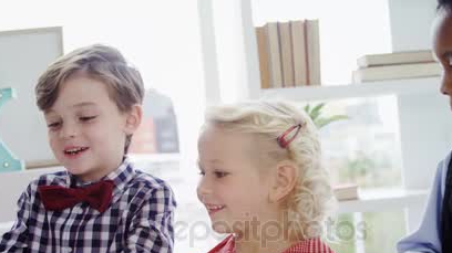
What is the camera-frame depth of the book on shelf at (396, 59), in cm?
243.4
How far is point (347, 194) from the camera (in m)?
2.428
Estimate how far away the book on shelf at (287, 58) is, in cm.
243.8
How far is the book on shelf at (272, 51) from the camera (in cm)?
242.6
